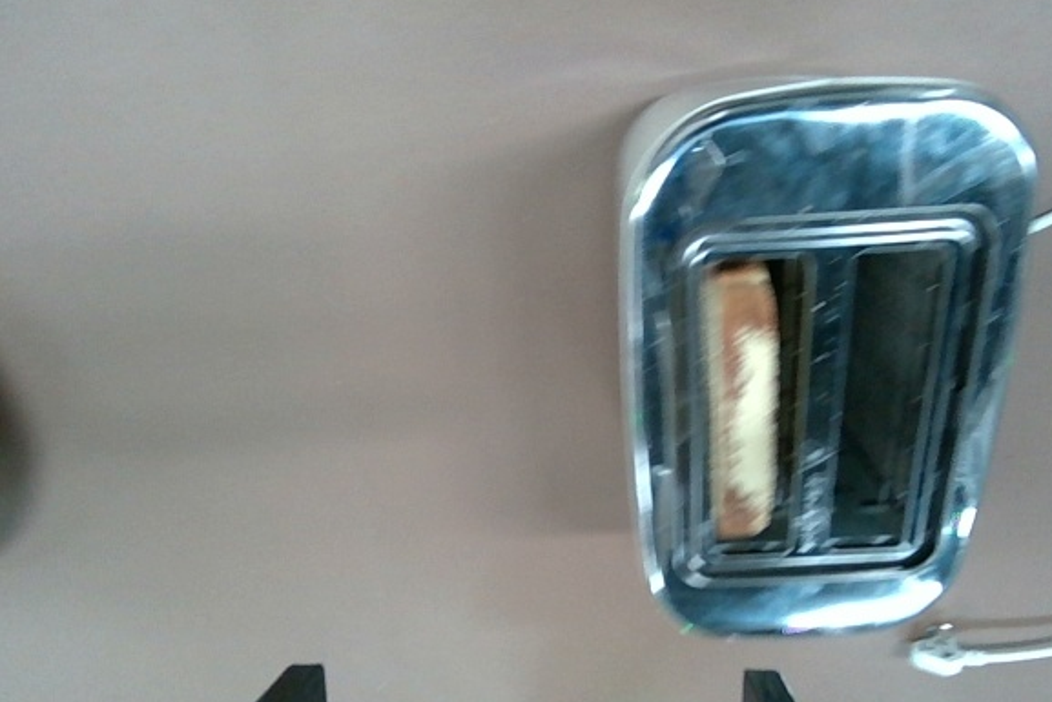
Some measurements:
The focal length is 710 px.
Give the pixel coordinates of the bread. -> <739, 398>
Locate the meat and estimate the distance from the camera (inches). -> I can't spot any meat.
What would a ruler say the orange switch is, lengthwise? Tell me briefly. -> I can't find the orange switch in this picture.
